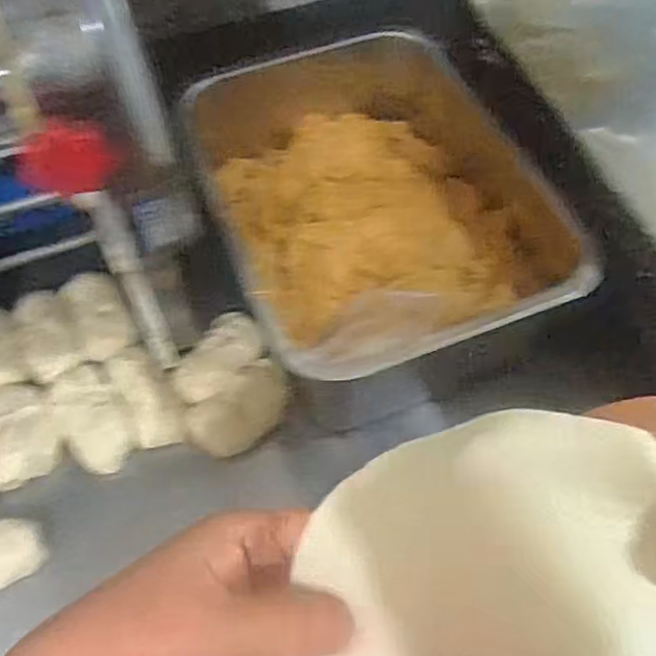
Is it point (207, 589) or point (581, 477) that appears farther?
point (207, 589)

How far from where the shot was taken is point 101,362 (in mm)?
630

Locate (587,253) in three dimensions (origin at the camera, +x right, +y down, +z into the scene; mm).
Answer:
(195, -56, 511)

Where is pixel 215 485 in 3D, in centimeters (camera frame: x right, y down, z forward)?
(-9.8, 13.7, 58.9)

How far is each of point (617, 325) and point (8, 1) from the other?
437mm

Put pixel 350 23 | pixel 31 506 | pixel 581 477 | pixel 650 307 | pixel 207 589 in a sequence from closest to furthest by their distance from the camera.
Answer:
pixel 581 477 → pixel 207 589 → pixel 650 307 → pixel 31 506 → pixel 350 23

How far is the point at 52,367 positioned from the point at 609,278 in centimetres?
48.0

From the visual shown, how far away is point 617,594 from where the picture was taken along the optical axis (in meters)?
0.174

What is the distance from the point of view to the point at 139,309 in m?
0.581

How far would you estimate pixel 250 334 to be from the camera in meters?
0.627

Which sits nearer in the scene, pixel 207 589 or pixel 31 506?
pixel 207 589

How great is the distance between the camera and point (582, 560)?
0.178 metres

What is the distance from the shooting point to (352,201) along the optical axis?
60.2 centimetres

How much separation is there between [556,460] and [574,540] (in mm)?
21

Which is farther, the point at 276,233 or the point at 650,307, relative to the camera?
the point at 276,233

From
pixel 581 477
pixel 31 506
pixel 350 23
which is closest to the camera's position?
pixel 581 477

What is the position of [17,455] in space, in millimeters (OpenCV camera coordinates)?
(-261, 107, 571)

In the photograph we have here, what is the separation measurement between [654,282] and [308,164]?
35.3cm

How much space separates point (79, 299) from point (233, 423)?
19.8cm

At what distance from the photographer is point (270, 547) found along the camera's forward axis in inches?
10.73

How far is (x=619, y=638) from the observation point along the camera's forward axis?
0.556 feet

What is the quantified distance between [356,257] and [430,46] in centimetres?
22.3

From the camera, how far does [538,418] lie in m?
0.195
